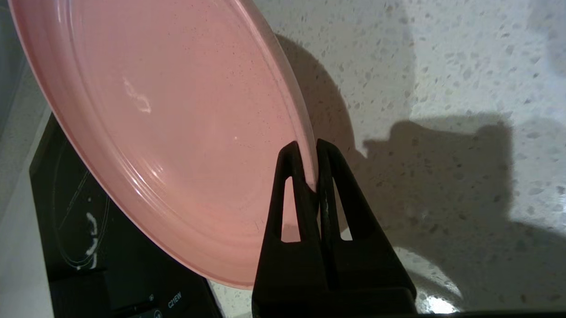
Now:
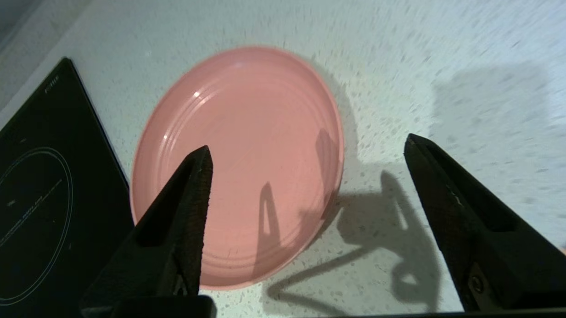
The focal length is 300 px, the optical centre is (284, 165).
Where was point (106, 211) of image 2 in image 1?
hidden
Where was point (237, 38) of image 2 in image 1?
out of view
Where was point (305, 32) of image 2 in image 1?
out of view
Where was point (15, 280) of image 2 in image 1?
[80, 248]
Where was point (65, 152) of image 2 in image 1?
hidden
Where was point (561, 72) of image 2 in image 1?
out of view
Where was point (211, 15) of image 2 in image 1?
out of view
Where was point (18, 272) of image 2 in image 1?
[81, 241]
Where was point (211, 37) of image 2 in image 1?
out of view
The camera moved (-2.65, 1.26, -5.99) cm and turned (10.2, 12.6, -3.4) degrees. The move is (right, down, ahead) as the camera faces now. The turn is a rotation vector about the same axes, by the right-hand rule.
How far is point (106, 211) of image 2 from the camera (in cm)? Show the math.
In image 1: hidden, so can't triangulate
Depth ≈ 31.7 cm
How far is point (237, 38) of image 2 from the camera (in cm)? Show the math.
In image 1: out of view, so can't triangulate
Depth ≈ 31.9 cm
